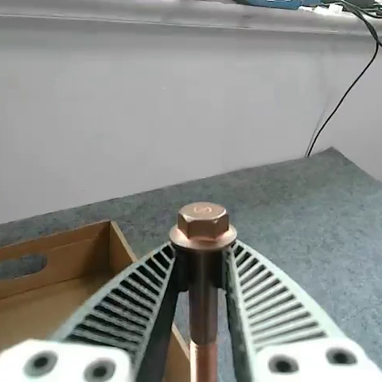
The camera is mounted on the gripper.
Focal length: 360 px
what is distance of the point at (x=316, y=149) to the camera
The camera is 712 mm from the point at (x=316, y=149).
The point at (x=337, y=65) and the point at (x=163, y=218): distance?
Just about 405 mm.
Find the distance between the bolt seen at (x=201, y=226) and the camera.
Approximately 113 mm.
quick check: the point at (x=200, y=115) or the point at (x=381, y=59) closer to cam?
The nearer one is the point at (x=200, y=115).
